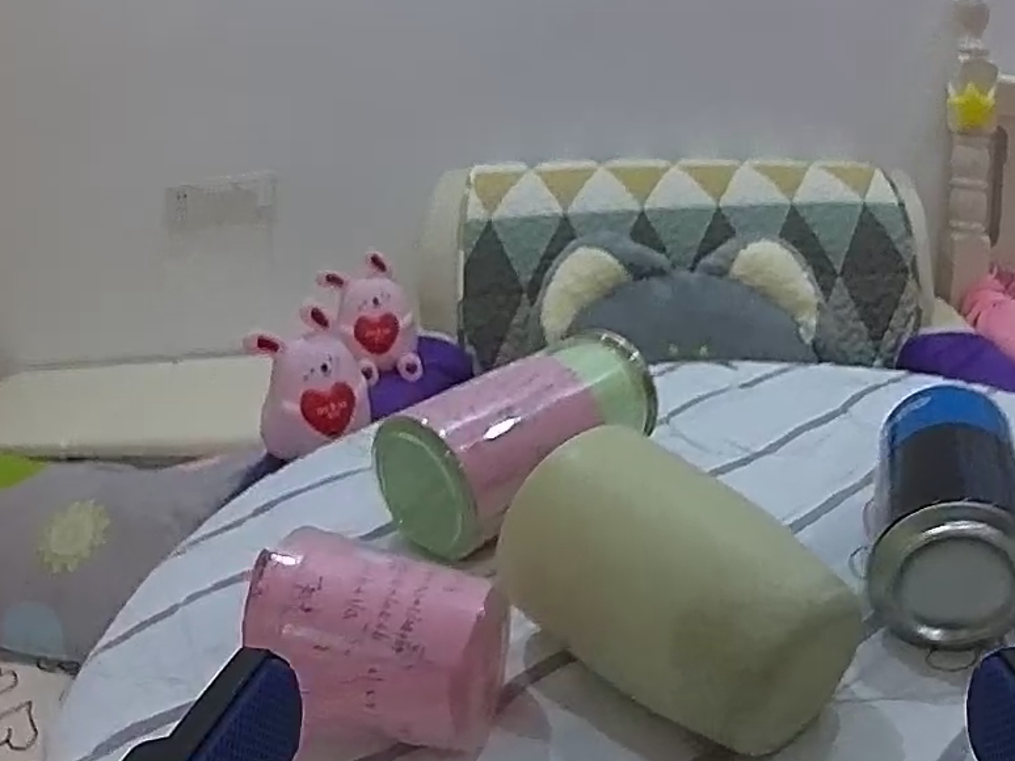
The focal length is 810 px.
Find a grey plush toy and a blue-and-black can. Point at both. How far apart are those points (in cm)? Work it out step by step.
Grey plush toy: pixel (745, 306), depth ≈ 102.4 cm
Blue-and-black can: pixel (956, 554), depth ≈ 26.0 cm
Offset across the image ≈ 19.5 cm
Depth offset = 102.4 - 26.0 = 76.4 cm
Total distance = √(offset across the image² + depth offset²) = √(19.5² + 76.4²) = 78.8 cm
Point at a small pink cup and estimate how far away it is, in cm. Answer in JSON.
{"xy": [395, 648], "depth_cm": 21.4}
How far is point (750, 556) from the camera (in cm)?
23.2
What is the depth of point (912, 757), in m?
0.228
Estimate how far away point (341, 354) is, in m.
0.763
